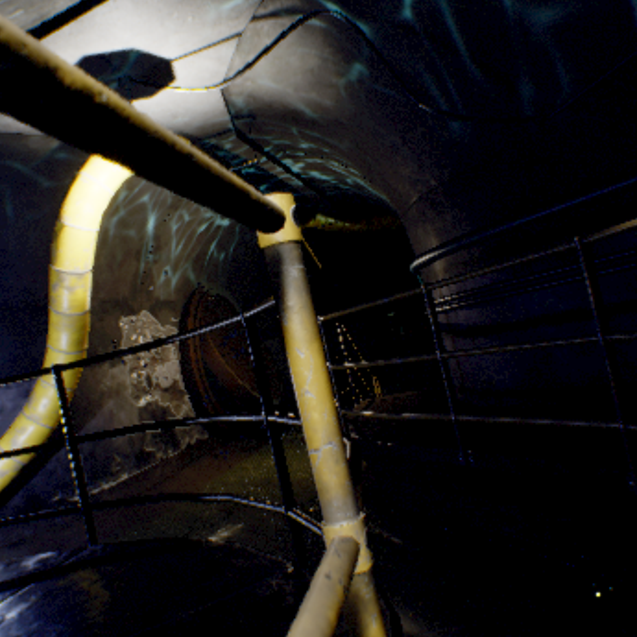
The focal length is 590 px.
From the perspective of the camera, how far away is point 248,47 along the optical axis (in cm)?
551

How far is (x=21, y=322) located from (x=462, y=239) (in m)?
5.42

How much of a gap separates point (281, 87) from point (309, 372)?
5828 millimetres

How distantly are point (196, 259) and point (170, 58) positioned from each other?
19.0ft

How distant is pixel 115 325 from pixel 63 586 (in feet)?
18.9

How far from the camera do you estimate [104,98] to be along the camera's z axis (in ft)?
1.30

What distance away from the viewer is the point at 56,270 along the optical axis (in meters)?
6.23

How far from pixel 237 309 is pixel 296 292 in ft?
38.6

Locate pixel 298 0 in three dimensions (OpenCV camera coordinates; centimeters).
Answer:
(-17, -261, 486)

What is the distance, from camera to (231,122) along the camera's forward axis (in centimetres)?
700

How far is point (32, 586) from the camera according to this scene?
337 centimetres

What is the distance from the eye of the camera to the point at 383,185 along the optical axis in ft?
22.9

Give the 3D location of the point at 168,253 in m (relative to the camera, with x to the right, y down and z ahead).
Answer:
(-2.50, -1.09, 9.84)

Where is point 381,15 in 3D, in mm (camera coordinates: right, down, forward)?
(507, -2462, 4813)

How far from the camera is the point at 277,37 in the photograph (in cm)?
503

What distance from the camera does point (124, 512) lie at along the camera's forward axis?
762 centimetres

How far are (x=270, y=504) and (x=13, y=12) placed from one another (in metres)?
3.86

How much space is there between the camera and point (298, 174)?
33.3 ft
